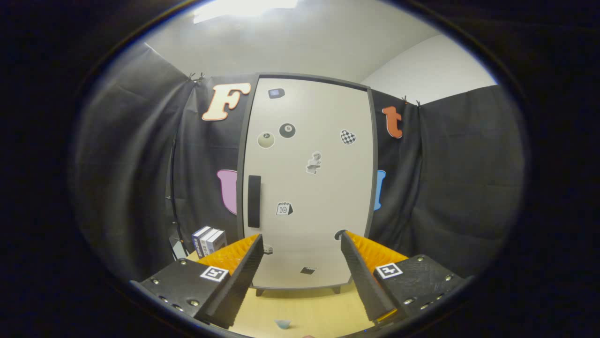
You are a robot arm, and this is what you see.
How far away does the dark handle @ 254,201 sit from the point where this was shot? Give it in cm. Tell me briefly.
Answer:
The z-distance from the camera to the dark handle @ 254,201 is 35.3 centimeters.
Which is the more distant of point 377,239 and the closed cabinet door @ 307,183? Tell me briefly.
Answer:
Of point 377,239 and the closed cabinet door @ 307,183, the camera is farther from point 377,239.
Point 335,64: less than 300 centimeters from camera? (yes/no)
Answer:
Yes.
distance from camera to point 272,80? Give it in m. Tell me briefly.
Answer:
The distance from the camera to point 272,80 is 0.360 meters.
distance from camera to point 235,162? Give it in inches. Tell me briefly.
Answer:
From the viewpoint of this photo, point 235,162 is 30.5 inches away.
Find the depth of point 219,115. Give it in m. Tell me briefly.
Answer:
The depth of point 219,115 is 0.751 meters.
